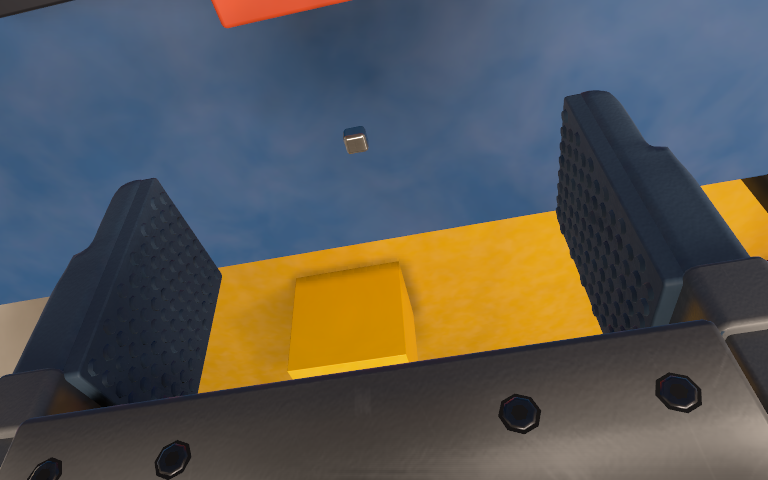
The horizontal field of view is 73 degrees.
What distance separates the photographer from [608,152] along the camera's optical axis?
0.097 metres

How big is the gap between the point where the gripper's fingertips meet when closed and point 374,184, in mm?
189

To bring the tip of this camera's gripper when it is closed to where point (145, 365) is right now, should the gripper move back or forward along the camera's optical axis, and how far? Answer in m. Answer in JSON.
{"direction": "back", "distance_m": 0.026}

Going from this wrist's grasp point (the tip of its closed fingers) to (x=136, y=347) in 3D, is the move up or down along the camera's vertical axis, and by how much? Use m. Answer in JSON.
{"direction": "down", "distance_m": 0.032}

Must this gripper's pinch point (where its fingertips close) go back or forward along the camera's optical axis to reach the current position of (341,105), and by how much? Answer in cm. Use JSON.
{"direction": "forward", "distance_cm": 14.7}

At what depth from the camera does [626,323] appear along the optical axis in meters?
0.095

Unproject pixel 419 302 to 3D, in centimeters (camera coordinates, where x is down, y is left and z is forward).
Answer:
(20.5, -11.7, 171.1)

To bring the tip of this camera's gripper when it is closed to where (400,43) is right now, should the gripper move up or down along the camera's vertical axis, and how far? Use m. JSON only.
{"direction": "up", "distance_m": 0.085}

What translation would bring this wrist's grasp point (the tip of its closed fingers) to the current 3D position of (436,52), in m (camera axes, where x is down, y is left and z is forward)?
(-0.082, -0.030, 0.127)

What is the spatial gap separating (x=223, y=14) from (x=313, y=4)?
3.2cm

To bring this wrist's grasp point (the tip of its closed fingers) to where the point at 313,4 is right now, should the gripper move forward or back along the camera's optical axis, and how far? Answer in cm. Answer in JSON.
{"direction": "forward", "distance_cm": 5.2}

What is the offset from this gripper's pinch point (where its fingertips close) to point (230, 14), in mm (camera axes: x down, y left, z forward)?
(-69, 51, 54)

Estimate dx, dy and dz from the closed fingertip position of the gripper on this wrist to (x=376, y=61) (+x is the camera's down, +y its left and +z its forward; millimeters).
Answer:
(-79, 0, 130)

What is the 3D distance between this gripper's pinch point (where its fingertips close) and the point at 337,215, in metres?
0.207

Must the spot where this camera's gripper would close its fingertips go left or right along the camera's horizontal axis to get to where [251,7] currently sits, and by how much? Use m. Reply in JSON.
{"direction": "left", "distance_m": 0.043}

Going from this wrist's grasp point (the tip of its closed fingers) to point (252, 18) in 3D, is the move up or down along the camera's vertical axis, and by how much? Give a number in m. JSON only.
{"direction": "up", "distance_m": 0.068}

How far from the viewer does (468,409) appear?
0.204 feet

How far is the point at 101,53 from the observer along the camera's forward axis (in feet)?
0.825
